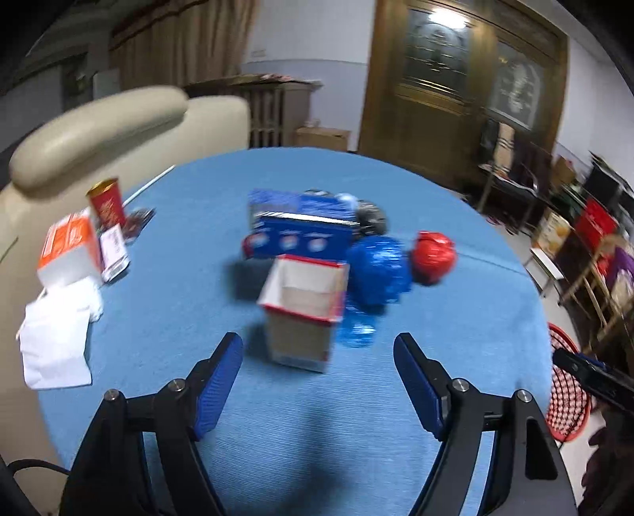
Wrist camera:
1. Which sits closer to the camera, the surface at <423, 140> or the surface at <211, 366>, in this frame?
the surface at <211, 366>
2. So how far away from us is the surface at <349, 375> in this picture, in centimetres?
roughly 19.1 centimetres
3. Between the surface at <382, 270> and the surface at <381, 368>, how far is it, in centimetres?
roughly 8.8 centimetres
4. In three-dimensional space, how far apart are the surface at <423, 140> and the surface at <396, 135>, in centimetres?
roughly 29.8 centimetres
5. Is it more than 8 centimetres from the camera to the surface at <281, 474>?
yes
6. What distance is the surface at <381, 368> from the camera at, in centimetres?
roughly 19.7 centimetres
7. Quick one: the surface at <396, 135> nearer the lens than the surface at <382, 270>?
no
8. Please compute the straight-line distance between the surface at <349, 375> and the surface at <211, 366>. Report lengths in centimetres.
roughly 13.9 centimetres
